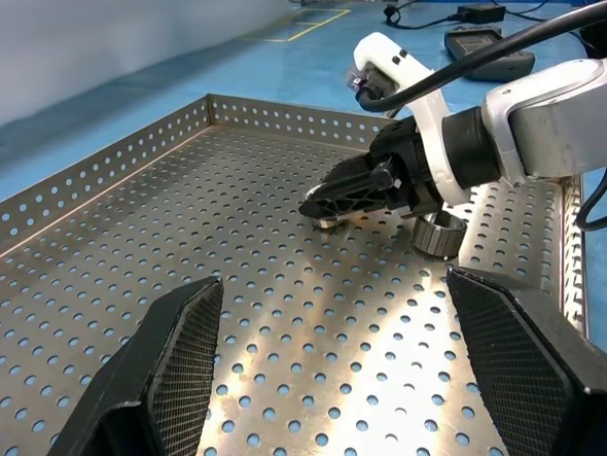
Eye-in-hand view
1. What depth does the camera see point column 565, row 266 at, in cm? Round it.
26 centimeters
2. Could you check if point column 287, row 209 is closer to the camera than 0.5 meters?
Yes
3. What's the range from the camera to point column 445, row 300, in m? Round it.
0.26 meters
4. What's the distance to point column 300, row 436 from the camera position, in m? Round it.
0.19 meters
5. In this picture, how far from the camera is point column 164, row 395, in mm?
65 millimeters
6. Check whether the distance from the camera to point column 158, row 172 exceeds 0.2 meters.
Yes
